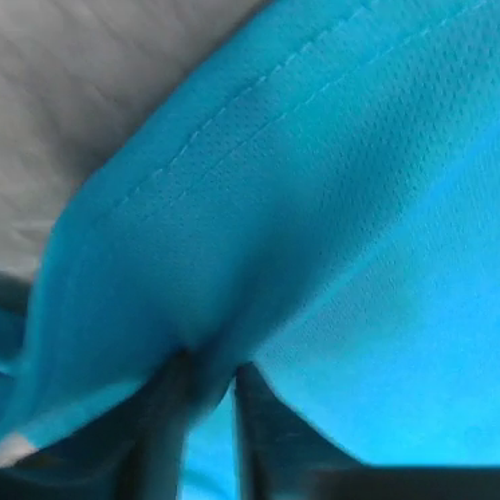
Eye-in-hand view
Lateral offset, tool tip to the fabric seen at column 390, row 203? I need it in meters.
Maybe 0.040 m to the right.
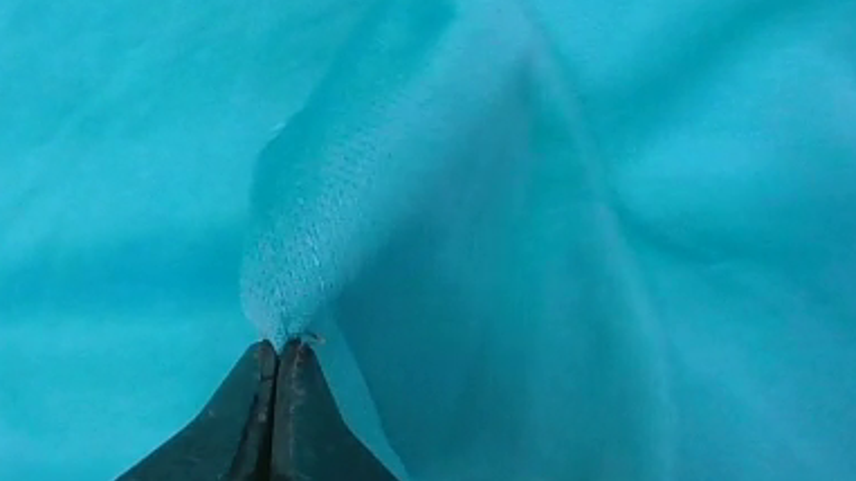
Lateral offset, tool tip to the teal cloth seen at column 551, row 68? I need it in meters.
Maybe 0.053 m to the right.
